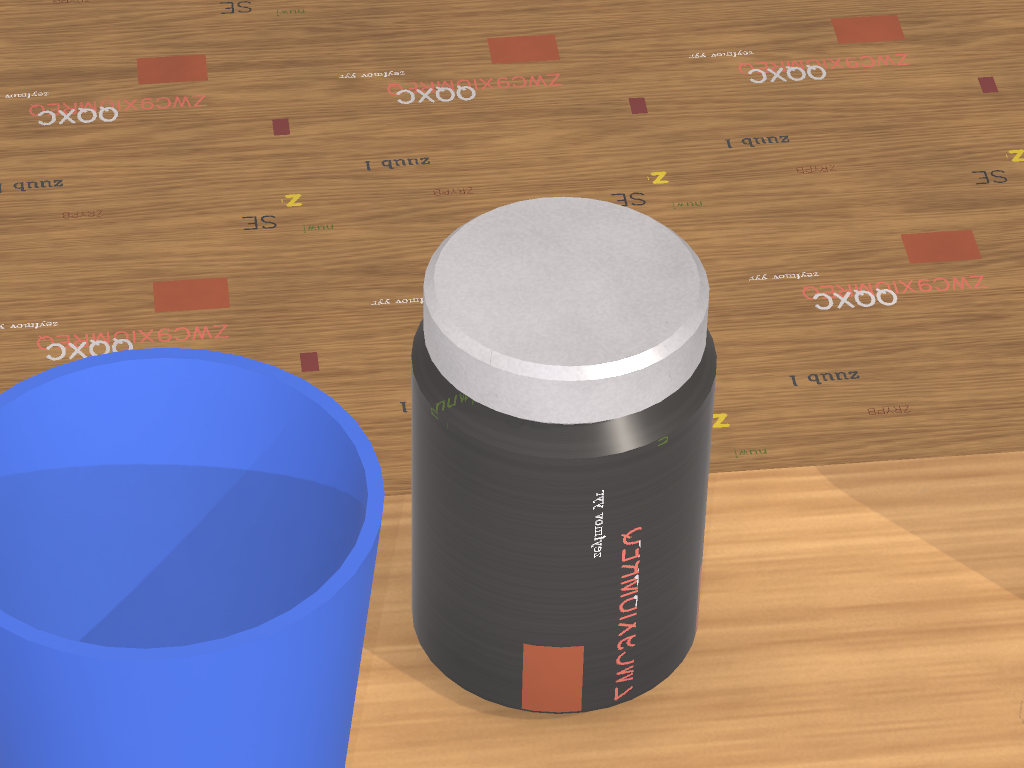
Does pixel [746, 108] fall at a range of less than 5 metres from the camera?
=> yes
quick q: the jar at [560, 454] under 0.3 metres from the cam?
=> no
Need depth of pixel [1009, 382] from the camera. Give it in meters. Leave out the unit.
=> 2.01
